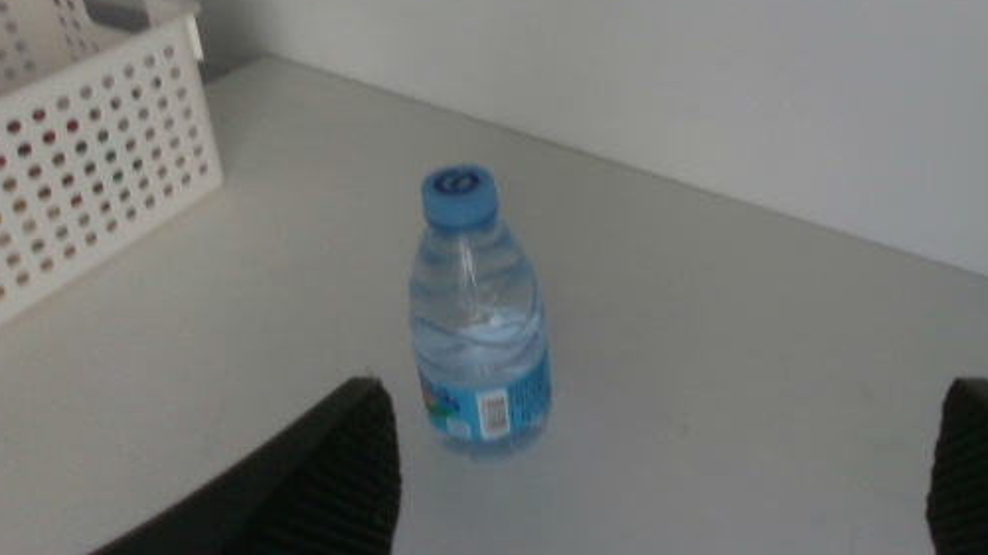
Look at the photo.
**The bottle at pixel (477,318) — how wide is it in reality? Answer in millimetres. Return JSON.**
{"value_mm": 58}

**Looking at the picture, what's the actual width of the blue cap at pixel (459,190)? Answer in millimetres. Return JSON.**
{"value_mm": 30}

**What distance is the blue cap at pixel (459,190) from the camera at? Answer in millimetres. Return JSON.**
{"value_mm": 377}

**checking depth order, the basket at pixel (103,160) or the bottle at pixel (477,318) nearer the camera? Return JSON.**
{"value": "bottle"}

